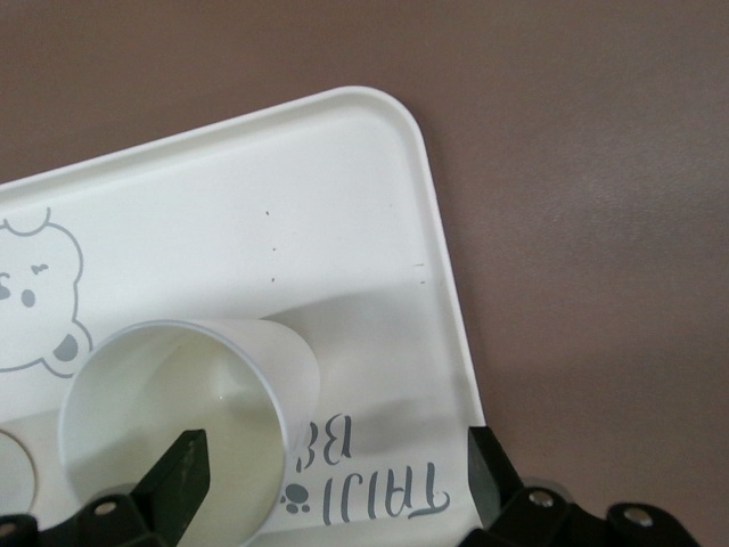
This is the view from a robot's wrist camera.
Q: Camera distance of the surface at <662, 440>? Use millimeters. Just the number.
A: 195
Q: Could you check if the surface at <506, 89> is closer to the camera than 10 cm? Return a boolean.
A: false
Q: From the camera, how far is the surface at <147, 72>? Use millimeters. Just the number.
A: 225
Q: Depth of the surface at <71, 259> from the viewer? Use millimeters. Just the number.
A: 230
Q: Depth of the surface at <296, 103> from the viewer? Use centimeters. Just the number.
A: 20.4
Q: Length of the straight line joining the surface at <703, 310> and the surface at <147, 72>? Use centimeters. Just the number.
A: 28.9
